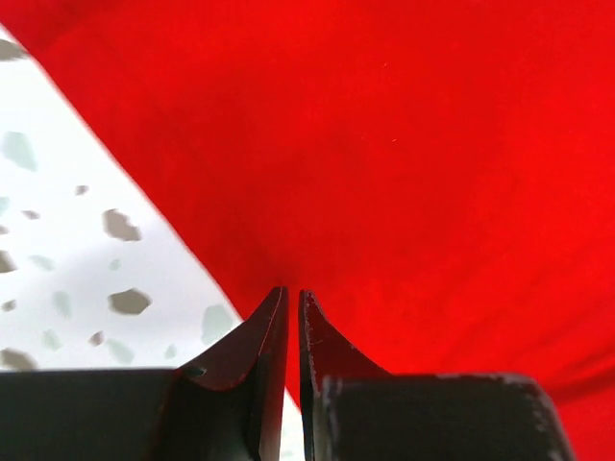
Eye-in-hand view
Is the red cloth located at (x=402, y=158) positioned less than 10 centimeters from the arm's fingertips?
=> Yes
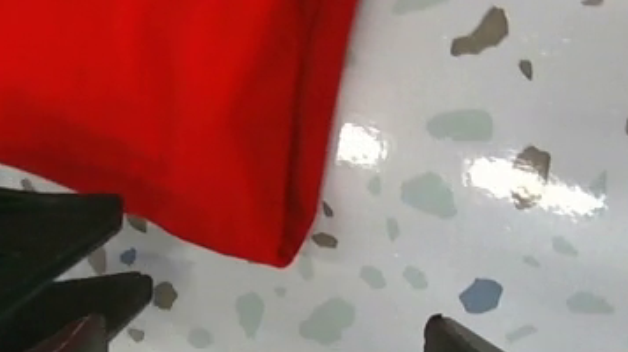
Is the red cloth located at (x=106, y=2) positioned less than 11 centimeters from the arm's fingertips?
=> No
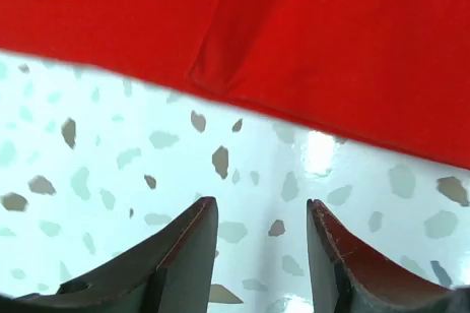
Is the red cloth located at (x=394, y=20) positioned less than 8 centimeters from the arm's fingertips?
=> No
